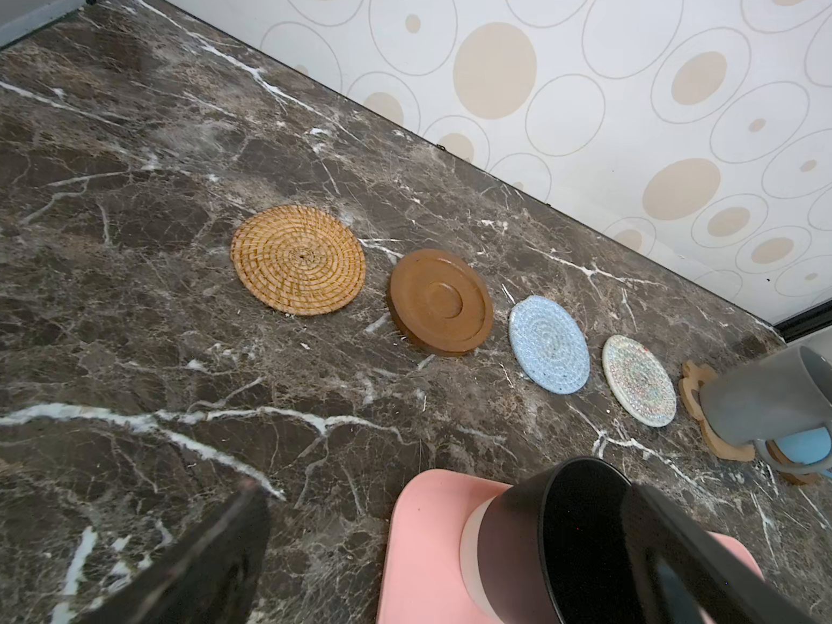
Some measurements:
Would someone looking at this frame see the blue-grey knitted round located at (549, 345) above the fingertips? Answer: Yes
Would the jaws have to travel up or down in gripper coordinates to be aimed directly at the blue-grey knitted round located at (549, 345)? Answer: Down
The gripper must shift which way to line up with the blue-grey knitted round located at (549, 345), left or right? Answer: Right
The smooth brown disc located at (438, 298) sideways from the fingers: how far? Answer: Left 0.4cm
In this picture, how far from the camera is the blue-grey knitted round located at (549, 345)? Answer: 38.8cm
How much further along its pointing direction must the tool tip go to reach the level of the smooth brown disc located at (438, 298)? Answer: 25.5cm
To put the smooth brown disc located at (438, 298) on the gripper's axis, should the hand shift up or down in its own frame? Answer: Down
